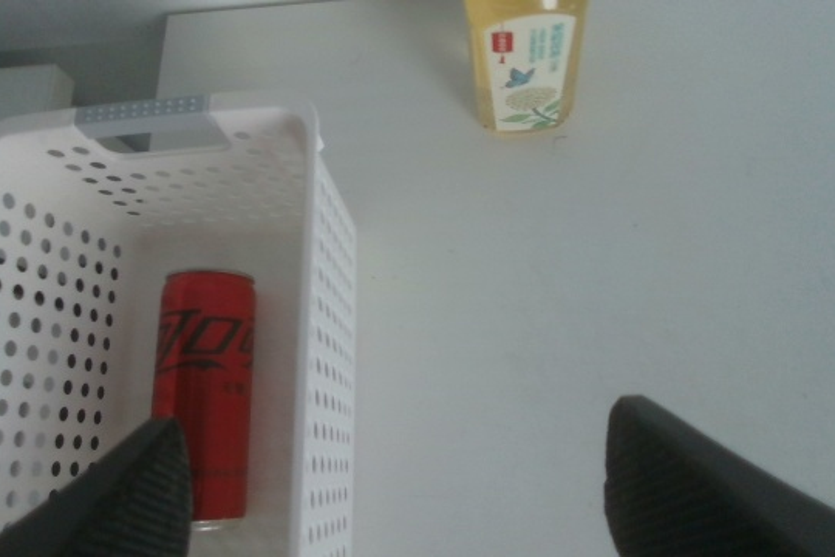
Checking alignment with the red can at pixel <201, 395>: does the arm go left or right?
left
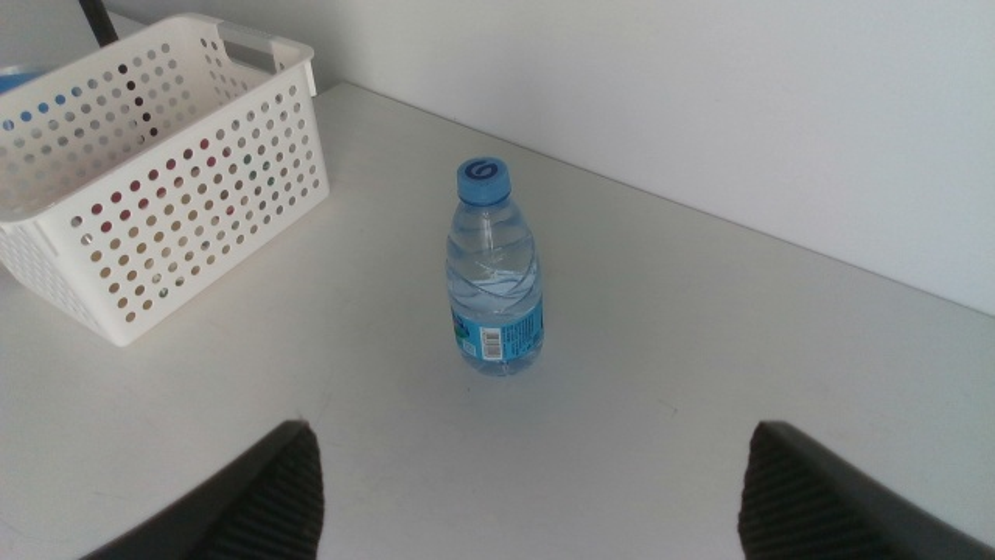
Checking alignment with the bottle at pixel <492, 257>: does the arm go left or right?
left
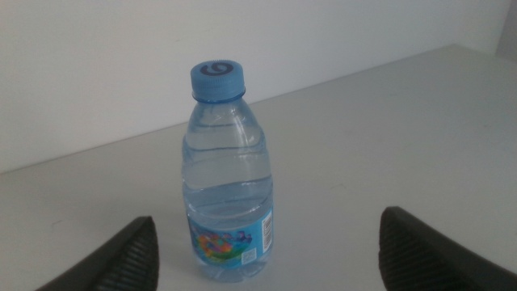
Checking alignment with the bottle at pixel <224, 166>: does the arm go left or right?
left
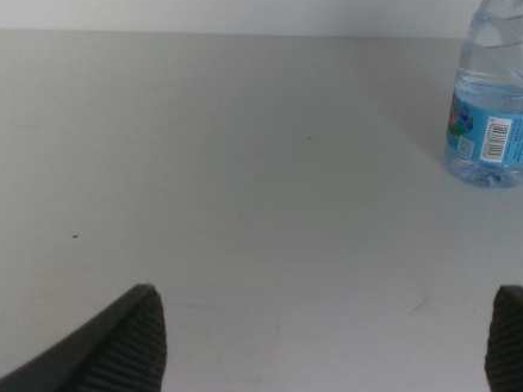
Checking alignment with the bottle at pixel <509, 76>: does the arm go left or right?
right
